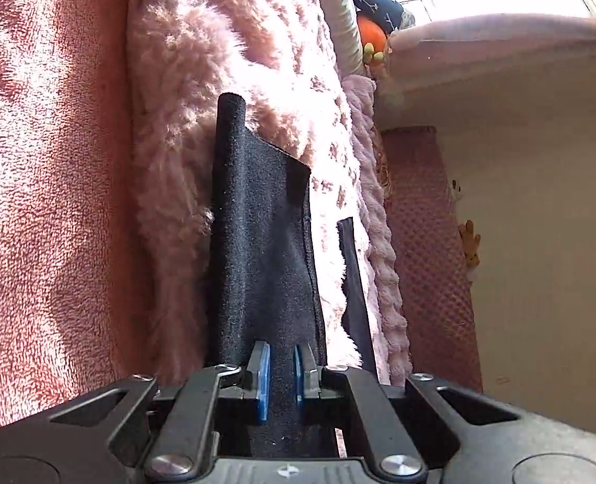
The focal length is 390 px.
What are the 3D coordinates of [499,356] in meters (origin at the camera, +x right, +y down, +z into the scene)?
(1.301, 0.723, 2.202)

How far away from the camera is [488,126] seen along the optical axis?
2.29 meters

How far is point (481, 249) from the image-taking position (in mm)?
2326

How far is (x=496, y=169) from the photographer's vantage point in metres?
2.35

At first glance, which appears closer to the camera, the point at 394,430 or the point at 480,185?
the point at 394,430

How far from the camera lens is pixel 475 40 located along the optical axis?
1.45 meters

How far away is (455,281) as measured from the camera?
2.13m

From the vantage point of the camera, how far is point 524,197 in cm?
226.9

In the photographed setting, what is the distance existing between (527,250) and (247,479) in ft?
8.68

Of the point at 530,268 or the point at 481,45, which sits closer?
the point at 481,45

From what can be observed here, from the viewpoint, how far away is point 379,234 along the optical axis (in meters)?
1.11

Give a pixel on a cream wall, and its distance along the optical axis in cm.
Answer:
(572,222), 214.7 cm

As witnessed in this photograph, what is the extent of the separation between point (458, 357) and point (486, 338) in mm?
356

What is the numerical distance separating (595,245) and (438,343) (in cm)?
134.3

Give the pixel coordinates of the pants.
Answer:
[264, 244]

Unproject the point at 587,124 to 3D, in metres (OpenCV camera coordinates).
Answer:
(2.039, -0.850, 2.106)

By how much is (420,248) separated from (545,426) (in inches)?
86.16

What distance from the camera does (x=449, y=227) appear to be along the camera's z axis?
2.19 meters

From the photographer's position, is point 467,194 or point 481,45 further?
point 467,194
